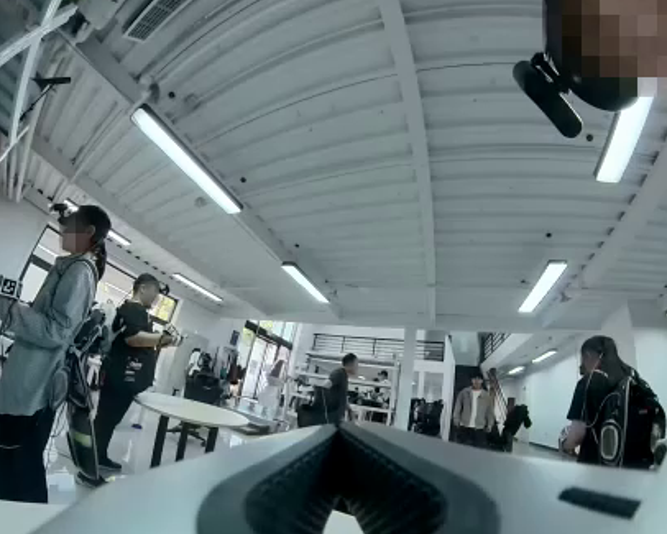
(1) What's the length of the vector from pixel <513, 114> to pixel <469, 260> (m)? No need to be exact.
Solution: approx 1.9 metres
(2) So how far is pixel <368, 166> from pixel <561, 391> (m)? No need to be exact.
Solution: Around 6.2 metres, point to point.
(3) How far off is pixel <368, 166> from whoever took this picture (m)? No need to be exact.
Solution: It's 2.1 metres away.
(4) Check if pixel <358, 145> is closer to camera than pixel <469, 260>.
Solution: Yes.
(5) Say the depth of pixel <561, 391>. Give it in m. No need to be exact.
Solution: It's roughly 3.9 metres from the lens.
(6) How far back from the lens is pixel <271, 199> (m)? No need to be exact.
Solution: It's about 2.6 metres away.
(7) Depth estimate for pixel <506, 270>, please. Give it in m. No need to be exact.
Solution: Roughly 2.9 metres.
